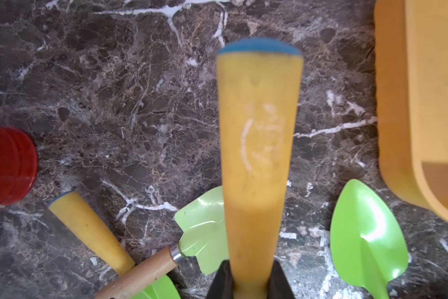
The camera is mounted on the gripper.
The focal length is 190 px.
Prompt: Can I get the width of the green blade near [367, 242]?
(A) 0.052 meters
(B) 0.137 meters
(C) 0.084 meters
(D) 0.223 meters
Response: (C) 0.084 meters

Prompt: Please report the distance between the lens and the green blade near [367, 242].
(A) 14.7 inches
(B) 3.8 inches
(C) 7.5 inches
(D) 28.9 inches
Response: (C) 7.5 inches

